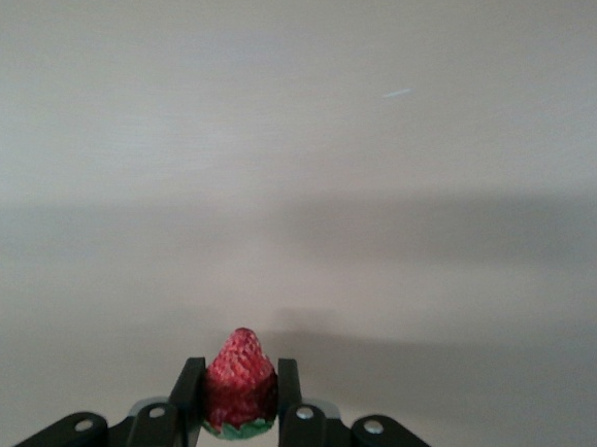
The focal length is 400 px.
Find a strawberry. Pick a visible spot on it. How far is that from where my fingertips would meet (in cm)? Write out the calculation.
Where the fingertips would meet: at (243, 382), depth ≈ 16.4 cm
Strawberry: at (240, 385), depth ≈ 13.4 cm
Ahead = object depth − fingertip depth = 13.4 − 16.4 = -3.0 cm
Right of the fingertips ≈ 0.1 cm
Down from the fingertips ≈ -1.0 cm
Straight-line distance = √(ahead² + right² + down²) = √((-3.0)² + 0.1² + (-1.0)²) = 3.2 cm
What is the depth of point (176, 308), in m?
0.21
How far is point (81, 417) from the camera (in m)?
0.11
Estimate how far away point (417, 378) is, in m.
0.19
